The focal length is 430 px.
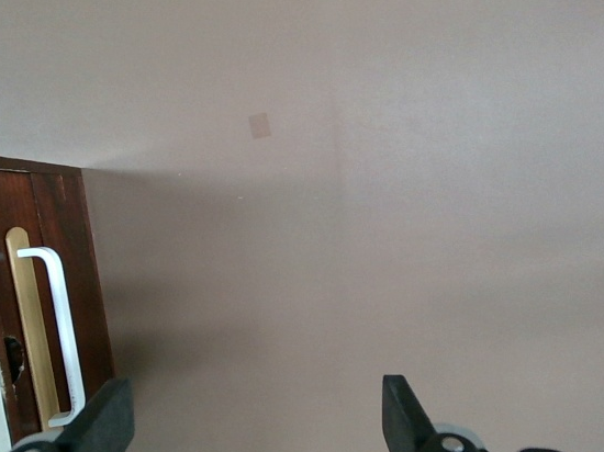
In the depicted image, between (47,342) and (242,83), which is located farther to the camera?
(242,83)

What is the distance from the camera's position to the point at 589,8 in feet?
1.781

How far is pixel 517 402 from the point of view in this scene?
0.587 meters

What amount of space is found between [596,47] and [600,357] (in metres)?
0.405

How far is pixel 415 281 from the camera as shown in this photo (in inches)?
22.38

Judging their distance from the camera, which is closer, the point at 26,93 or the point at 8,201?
the point at 8,201

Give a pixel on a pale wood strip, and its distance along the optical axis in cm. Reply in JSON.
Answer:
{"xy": [29, 332], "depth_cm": 37.4}

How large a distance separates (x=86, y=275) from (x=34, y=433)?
18.7cm

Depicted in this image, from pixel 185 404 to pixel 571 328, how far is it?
0.529 metres

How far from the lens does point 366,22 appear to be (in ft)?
1.748

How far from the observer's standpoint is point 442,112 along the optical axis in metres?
0.548

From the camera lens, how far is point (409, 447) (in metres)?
0.117

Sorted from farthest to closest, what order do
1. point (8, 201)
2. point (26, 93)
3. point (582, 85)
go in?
1. point (582, 85)
2. point (26, 93)
3. point (8, 201)

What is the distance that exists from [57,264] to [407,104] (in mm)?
439

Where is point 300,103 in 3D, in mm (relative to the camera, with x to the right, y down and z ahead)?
(-3, -155, 539)

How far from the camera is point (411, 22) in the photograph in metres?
0.535

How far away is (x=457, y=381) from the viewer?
0.582m

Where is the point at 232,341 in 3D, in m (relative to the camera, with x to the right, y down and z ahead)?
(-0.093, 0.153, 0.559)
